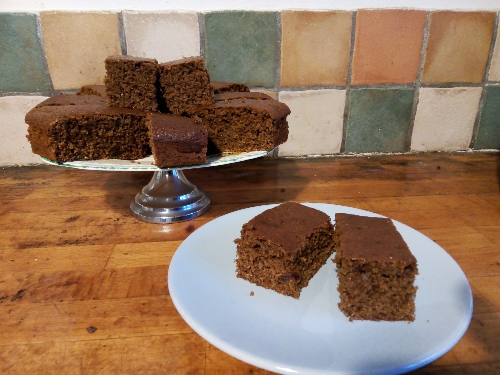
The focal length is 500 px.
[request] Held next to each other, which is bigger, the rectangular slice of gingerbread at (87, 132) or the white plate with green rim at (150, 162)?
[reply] the white plate with green rim
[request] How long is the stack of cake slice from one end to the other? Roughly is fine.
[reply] 32 cm
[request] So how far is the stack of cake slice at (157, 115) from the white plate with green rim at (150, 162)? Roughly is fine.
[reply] 6 cm
